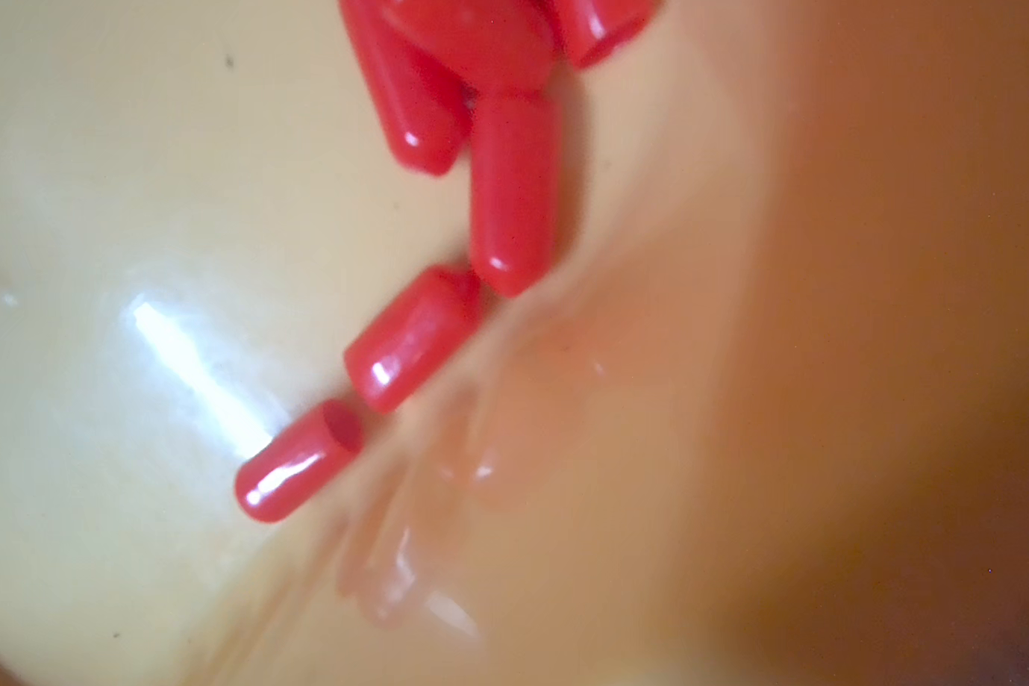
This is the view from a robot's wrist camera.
[request] What's the minimum gripper opening that fits around the tiny red plastic sleeve at (316, 448) in centimetres? Round it. Leave out the unit.
[reply] 1
